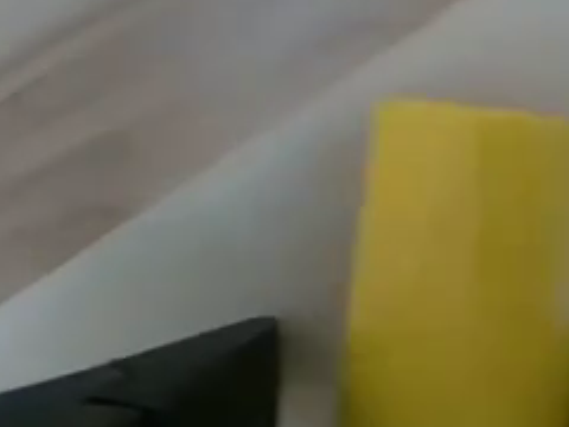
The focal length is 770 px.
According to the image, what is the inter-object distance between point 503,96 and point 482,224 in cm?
2.5

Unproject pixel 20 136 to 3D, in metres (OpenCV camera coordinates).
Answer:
(-0.033, -0.010, 0.102)

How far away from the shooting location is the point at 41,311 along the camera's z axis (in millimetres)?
105

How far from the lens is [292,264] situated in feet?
0.325

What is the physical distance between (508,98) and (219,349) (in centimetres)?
4.5

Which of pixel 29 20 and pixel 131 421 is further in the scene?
pixel 29 20

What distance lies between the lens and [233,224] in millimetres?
100

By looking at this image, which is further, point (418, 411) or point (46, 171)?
point (46, 171)

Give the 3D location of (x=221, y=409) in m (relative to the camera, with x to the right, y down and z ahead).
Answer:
(-0.006, 0.020, 0.077)

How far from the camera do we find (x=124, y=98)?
0.099 meters

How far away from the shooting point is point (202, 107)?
0.098 meters

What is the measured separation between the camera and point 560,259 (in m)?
0.076

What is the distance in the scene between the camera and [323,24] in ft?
0.308

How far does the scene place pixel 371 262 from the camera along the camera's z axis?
0.079 m

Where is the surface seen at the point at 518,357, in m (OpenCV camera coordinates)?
(0.024, 0.014, 0.075)

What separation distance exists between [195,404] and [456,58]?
51 mm

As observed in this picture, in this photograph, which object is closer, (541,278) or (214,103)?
(541,278)

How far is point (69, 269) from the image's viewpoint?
10.4 cm

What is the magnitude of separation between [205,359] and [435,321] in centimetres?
2.5
